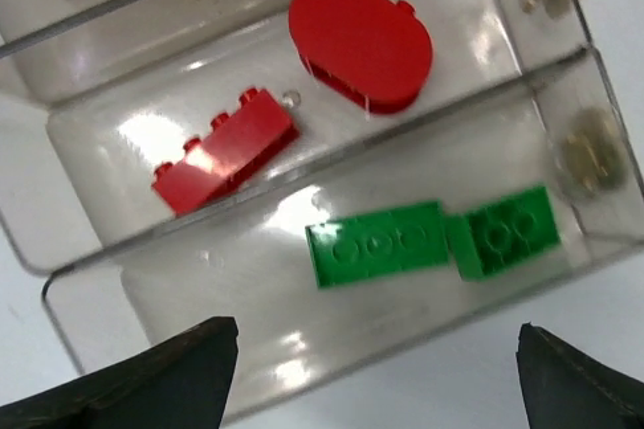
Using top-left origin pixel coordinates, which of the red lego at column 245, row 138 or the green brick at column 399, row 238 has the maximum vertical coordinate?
the green brick
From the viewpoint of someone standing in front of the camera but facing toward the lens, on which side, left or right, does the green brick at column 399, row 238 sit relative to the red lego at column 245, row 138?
left
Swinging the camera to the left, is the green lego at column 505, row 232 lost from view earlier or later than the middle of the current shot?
earlier
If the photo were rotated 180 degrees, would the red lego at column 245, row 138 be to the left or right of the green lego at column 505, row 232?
right
